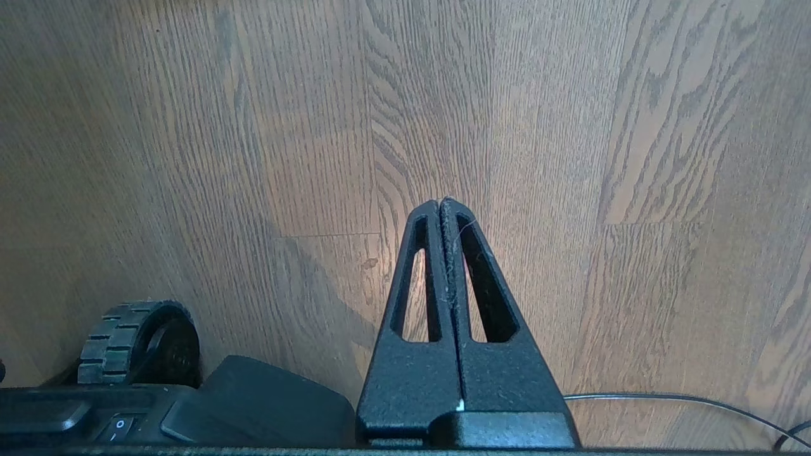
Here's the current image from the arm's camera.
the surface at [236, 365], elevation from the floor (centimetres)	4.5
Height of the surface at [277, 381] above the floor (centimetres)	4.8
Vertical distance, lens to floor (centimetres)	43.3
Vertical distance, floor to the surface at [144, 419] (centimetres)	18.6
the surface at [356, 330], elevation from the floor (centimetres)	0.0
